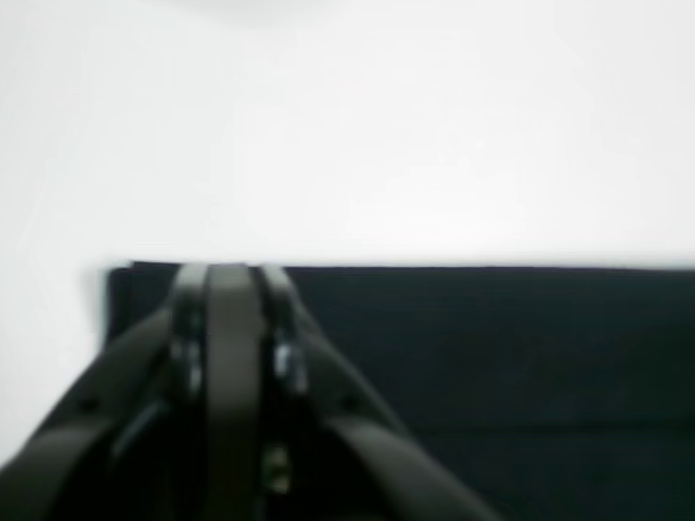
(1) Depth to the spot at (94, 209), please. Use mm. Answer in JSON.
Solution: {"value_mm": 245}
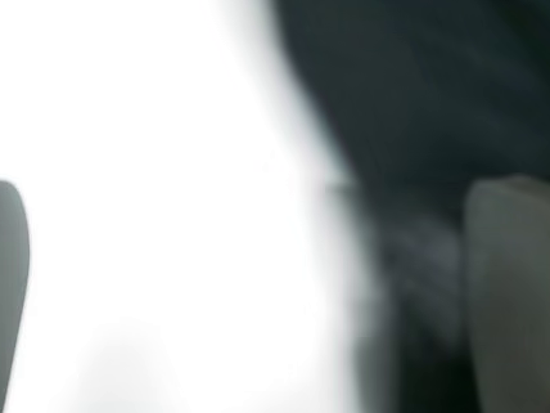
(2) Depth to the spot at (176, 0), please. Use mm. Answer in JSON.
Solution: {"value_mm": 168}
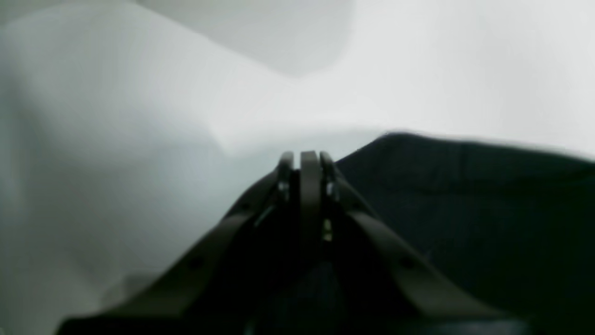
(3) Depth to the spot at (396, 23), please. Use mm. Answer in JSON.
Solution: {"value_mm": 222}
